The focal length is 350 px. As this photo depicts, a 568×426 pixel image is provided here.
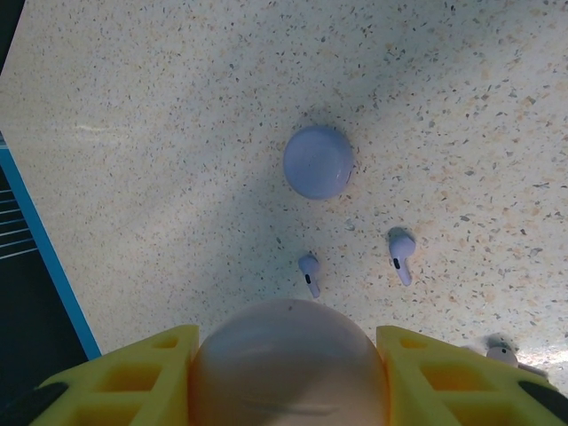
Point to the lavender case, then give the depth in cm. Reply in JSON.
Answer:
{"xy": [318, 161], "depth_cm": 22.5}

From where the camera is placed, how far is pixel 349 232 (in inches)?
9.62

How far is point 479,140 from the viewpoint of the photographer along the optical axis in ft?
0.62

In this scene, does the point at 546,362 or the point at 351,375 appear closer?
the point at 351,375

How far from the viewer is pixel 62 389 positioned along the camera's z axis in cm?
6.1

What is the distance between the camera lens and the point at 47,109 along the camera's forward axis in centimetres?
44.4

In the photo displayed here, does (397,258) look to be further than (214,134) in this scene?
No

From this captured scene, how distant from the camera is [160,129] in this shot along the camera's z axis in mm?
331

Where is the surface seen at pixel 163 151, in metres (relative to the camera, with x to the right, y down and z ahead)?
(-0.118, -0.063, 0.336)

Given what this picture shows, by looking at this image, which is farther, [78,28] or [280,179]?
[78,28]

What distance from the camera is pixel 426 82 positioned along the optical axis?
0.649 ft

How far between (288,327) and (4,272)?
2.066ft

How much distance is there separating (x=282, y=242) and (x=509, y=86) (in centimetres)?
17.9

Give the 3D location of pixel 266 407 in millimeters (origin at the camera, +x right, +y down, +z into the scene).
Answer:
(-4, 42, 76)

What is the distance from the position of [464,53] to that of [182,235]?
10.90 inches

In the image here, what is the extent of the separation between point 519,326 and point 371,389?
6.54 inches

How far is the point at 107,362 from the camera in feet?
0.23

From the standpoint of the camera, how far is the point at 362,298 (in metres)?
0.25
